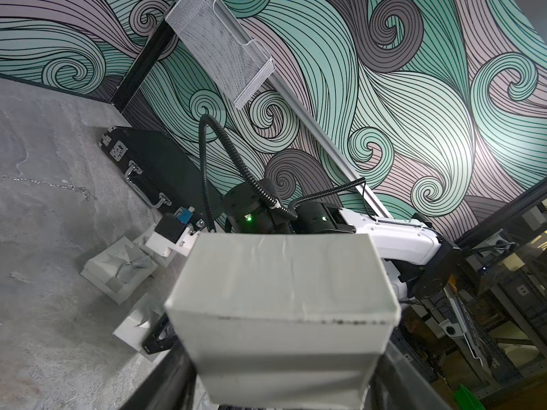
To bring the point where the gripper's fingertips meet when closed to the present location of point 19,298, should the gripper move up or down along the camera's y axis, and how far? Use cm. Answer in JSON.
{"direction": "down", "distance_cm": 5.2}

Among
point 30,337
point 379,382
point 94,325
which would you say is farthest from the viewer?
point 94,325

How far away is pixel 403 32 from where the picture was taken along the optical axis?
1.932 feet

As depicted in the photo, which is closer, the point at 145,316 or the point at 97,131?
the point at 145,316

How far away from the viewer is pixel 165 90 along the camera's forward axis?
740 millimetres

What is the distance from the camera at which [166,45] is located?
2.326 ft

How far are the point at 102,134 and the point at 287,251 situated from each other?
0.680m

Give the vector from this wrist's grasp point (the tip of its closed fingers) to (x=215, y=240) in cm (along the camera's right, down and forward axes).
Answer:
(-2.6, -3.8, 0.0)

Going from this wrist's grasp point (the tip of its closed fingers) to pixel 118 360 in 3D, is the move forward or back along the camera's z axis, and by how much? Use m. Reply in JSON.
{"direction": "forward", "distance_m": 0.215}

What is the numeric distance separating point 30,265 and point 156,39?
65.6cm

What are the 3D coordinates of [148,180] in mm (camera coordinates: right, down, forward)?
(-286, -52, 538)

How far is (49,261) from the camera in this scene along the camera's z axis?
0.326m

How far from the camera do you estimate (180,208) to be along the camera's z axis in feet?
1.765

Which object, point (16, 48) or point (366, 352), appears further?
point (16, 48)

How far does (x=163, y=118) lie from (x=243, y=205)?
0.643 meters

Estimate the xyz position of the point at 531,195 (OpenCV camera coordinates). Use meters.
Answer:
(0.680, -0.024, 0.588)

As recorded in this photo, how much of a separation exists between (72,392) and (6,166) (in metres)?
0.333

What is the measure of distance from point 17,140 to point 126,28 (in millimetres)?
402

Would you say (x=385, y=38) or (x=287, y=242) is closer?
(x=287, y=242)

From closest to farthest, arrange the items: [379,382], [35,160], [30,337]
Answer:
1. [379,382]
2. [30,337]
3. [35,160]

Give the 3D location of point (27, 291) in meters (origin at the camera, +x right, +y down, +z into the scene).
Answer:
(-0.302, 0.100, 0.288)

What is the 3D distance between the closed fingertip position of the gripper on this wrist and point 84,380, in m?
0.321

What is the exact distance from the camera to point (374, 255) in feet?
0.282

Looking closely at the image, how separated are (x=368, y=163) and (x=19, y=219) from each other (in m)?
0.732

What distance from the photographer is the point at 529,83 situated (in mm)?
557

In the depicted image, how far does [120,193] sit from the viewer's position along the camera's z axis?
505 millimetres

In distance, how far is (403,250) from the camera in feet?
1.194
